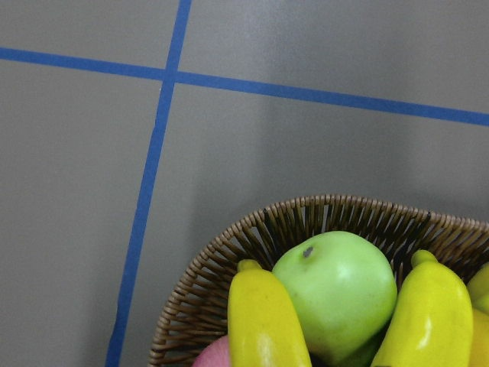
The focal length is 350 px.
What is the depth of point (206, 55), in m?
0.286
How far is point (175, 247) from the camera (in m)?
0.265
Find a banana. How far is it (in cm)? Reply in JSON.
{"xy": [263, 326], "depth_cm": 15.3}
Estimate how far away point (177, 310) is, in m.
0.219
